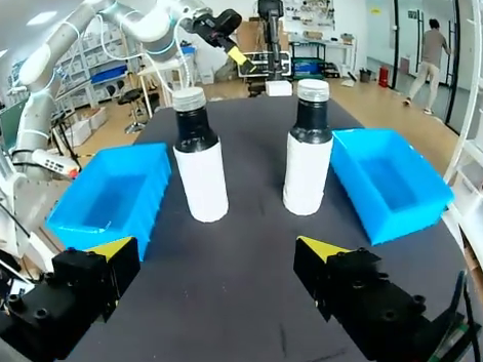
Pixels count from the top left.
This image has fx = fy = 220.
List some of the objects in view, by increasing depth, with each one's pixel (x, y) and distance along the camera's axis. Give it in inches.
black and white bottle: [310, 143], 10.0 in
black and white bottle: [197, 150], 10.3 in
blue plastic bin: [395, 193], 12.5 in
blue plastic bin: [119, 194], 15.8 in
white storage bin: [79, 132], 97.0 in
black stool: [131, 96], 97.8 in
white storage bin: [98, 118], 114.4 in
red fire extinguisher: [384, 71], 127.2 in
cardboard box: [250, 37], 137.2 in
blue plastic bin: [116, 72], 144.2 in
cardboard box: [311, 35], 147.1 in
white storage bin: [206, 77], 159.8 in

